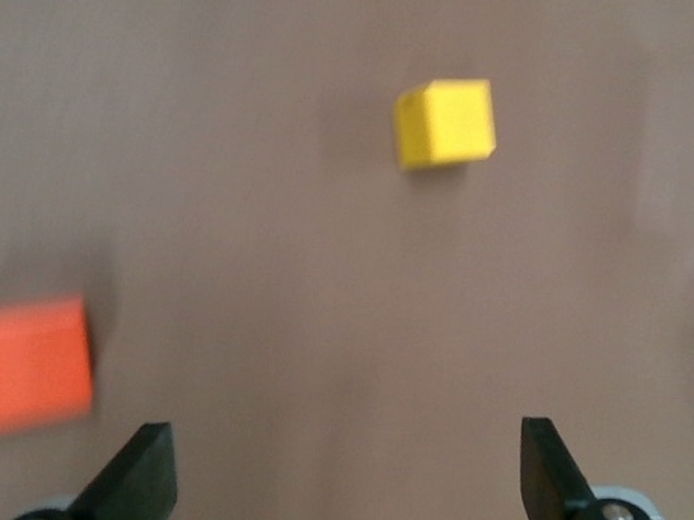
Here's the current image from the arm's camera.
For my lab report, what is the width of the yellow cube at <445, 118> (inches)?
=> 3
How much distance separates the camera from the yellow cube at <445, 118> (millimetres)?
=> 398
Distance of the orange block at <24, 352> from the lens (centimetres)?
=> 28
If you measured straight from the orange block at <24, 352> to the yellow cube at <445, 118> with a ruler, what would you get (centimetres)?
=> 28
